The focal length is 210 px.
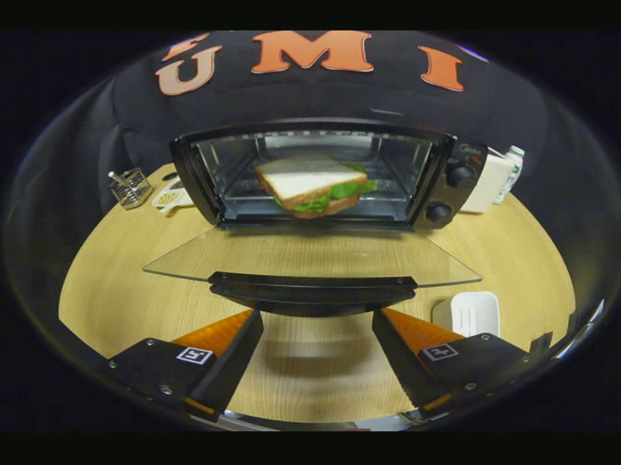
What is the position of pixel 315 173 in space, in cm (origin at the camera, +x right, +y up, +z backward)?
(0.6, 8.7, -26.6)

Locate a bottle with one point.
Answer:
[513,169]

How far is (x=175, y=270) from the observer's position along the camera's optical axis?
0.278 meters

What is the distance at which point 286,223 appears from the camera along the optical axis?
306 millimetres

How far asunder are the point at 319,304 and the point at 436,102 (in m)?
0.717

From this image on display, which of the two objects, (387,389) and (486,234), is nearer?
(387,389)

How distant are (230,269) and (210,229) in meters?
0.110

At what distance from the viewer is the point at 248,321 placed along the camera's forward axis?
0.412ft

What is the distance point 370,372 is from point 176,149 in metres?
0.360

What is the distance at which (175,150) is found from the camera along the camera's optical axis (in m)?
0.201

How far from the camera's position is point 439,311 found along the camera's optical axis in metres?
0.199

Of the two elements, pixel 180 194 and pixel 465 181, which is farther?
pixel 180 194

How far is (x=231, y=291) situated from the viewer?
0.393 feet

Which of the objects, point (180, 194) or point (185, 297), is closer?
point (185, 297)

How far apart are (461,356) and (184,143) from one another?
31.4cm

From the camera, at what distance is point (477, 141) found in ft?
0.532

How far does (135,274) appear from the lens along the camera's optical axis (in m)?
0.273

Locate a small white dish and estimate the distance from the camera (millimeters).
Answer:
[170, 197], 439 millimeters

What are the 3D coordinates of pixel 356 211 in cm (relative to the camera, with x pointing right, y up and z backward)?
(6.6, 3.6, -30.4)
